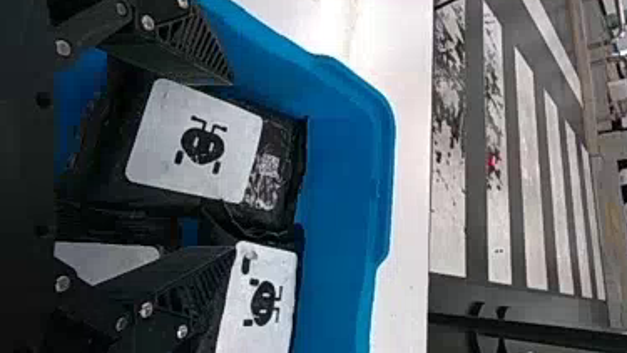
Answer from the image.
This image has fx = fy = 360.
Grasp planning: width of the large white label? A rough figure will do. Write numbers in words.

Sixty-five millimetres

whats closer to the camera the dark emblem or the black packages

The dark emblem

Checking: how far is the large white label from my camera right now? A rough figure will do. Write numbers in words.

One hundred eighty-seven millimetres

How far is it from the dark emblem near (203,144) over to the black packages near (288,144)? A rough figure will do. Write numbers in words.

Sixty-four millimetres

